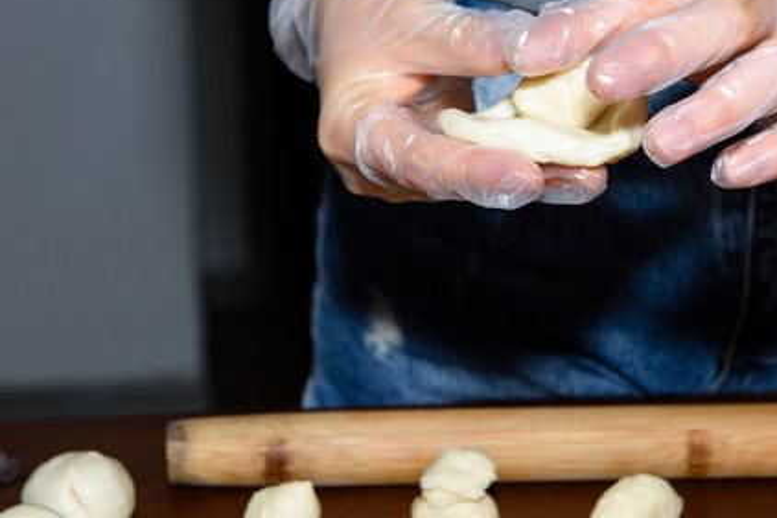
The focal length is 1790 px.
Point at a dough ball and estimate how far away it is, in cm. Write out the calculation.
Pixel: (553, 137)
Edge pixels: (439, 126), (641, 137)
Apparent span = √((641 - 439)² + (137 - 126)²) = 202 px
Physical span ≈ 8.3 cm
Depth = focal length × physical span / apparent span = 1790 × 8.3 / 202 = 73.5 cm
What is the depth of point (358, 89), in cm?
77.0
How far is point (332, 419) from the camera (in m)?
0.803
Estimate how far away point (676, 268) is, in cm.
88.0
